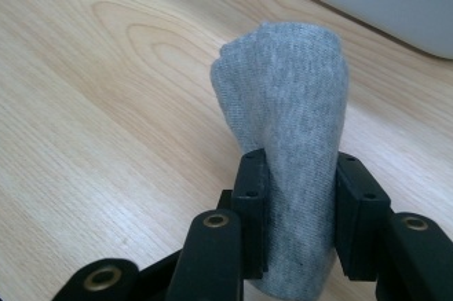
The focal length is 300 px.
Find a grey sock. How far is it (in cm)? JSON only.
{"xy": [278, 70], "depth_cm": 8.7}
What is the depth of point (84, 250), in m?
0.137
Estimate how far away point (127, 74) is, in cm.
16.3
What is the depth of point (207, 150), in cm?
14.8
